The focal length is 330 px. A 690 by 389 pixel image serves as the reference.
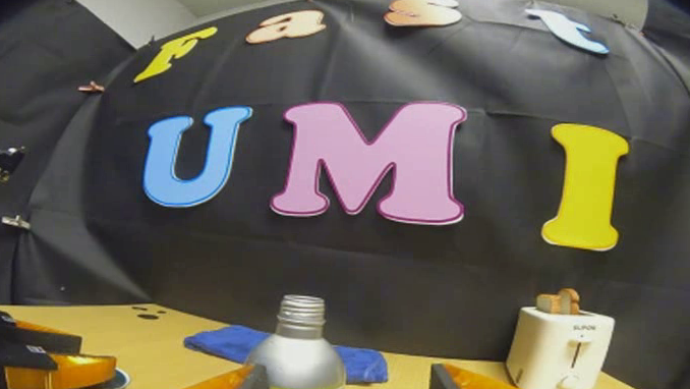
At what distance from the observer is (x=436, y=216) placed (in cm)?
51.5

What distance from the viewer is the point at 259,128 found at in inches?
25.19

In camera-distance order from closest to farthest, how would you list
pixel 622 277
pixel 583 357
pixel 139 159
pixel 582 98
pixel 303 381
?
pixel 303 381 → pixel 583 357 → pixel 622 277 → pixel 582 98 → pixel 139 159

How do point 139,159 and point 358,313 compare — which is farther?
point 139,159

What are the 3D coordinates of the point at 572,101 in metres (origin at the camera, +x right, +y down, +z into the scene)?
(0.442, -0.237, 0.506)

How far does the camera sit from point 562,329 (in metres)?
0.31

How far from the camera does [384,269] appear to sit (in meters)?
0.52

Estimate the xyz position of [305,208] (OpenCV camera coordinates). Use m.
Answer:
(-0.069, 0.027, 0.572)

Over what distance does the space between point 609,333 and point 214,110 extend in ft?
2.84

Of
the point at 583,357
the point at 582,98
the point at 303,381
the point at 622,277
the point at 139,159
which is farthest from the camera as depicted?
the point at 139,159

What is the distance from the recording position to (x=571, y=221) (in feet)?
1.49

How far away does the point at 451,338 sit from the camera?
1.559 feet

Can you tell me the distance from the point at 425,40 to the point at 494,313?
0.63 m

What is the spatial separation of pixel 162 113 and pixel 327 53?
0.43 meters

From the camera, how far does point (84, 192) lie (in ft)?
2.37

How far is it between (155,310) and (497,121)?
861mm

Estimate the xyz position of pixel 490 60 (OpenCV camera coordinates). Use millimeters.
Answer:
(289, -328, 571)

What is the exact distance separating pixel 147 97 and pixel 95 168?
0.27m

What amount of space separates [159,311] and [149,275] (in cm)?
10.0

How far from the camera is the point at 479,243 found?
0.49 meters

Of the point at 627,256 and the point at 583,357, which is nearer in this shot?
the point at 583,357

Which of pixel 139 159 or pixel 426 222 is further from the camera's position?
pixel 139 159

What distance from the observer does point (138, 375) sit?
0.28 metres
